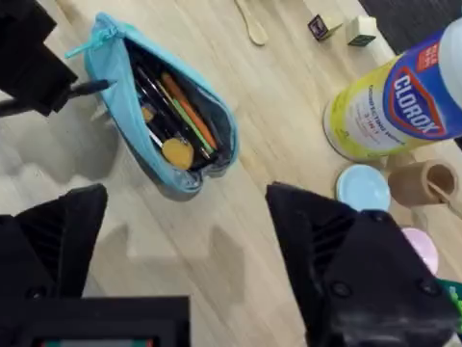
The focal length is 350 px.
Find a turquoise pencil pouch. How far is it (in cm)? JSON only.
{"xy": [160, 115], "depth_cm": 42.4}
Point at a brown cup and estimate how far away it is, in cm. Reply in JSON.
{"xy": [424, 180], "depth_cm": 45.2}
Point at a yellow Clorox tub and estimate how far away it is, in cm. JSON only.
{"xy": [397, 101], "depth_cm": 37.0}
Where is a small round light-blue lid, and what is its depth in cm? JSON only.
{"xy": [363, 186], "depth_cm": 48.3}
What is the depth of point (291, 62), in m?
0.51
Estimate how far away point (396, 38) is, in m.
1.70
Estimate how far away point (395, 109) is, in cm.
37.4
